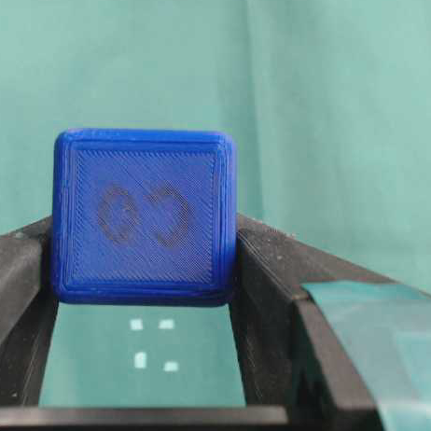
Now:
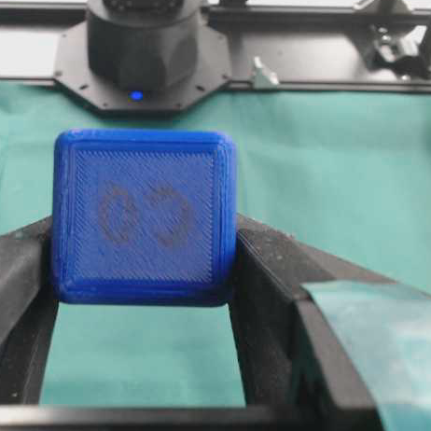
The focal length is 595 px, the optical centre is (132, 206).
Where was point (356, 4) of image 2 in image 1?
out of view
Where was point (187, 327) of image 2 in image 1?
hidden
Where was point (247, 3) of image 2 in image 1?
out of view
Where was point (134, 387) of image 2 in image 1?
hidden
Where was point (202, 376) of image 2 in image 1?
hidden
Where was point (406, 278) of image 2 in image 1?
[419, 132]
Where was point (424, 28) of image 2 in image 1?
out of view
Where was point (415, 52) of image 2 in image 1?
out of view
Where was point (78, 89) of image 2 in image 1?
out of view
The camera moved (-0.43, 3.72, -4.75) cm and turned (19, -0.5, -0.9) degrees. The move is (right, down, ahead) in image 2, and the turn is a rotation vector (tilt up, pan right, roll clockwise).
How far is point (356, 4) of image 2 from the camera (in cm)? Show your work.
Same point in image 1: out of view, so can't triangulate
Estimated depth ≈ 76.1 cm
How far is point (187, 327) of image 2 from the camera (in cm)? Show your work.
Same point in image 1: hidden, so can't triangulate
Estimated depth ≈ 46.0 cm
